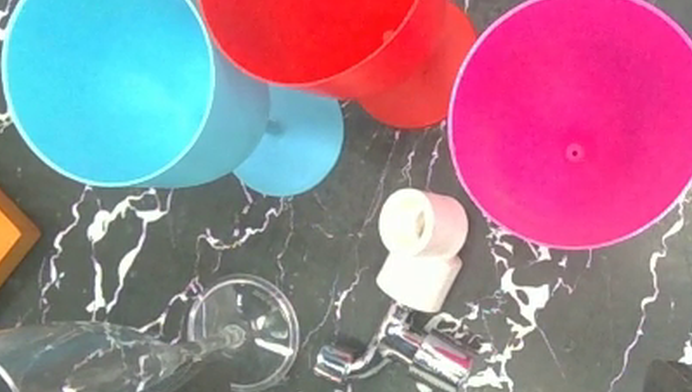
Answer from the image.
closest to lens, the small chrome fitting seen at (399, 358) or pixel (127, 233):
small chrome fitting seen at (399, 358)
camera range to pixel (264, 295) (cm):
44.1
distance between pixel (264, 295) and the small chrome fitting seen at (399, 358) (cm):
9.2
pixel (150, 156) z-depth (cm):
33.9
